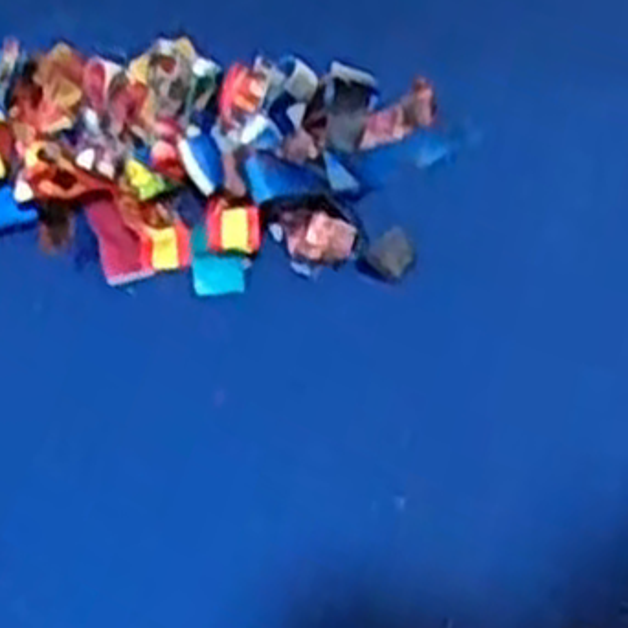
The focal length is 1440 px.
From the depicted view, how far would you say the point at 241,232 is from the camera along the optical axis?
0.60 meters

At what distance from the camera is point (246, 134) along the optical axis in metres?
0.65

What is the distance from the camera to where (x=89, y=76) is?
2.188ft

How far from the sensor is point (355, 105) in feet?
2.15

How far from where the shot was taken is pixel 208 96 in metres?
0.66

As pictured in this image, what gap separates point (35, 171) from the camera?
0.61 meters

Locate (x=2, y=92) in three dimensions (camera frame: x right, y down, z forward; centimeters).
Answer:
(-15.1, -10.7, 69.6)

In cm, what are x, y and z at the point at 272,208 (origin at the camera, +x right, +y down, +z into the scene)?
(-1.8, -4.5, 61.7)

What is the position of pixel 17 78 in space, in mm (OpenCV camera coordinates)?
(-144, -115, 699)

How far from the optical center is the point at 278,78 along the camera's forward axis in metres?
0.66

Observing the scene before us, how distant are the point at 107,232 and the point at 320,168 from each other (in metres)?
0.10

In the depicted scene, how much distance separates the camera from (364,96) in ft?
2.15

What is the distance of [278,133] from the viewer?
0.65 m
